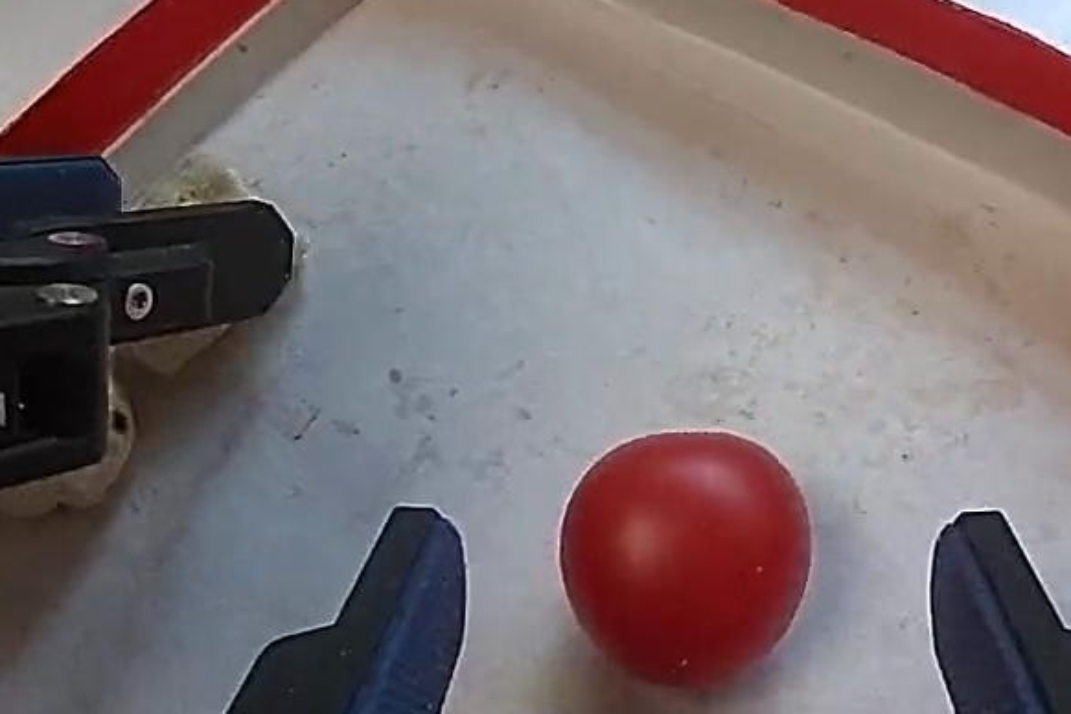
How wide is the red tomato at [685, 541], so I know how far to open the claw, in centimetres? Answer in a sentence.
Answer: From the image, the width of the red tomato at [685, 541] is estimated at 3.1 cm.
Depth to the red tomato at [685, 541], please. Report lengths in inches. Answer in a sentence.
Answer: The camera sees the red tomato at [685, 541] at a depth of 5.2 in.
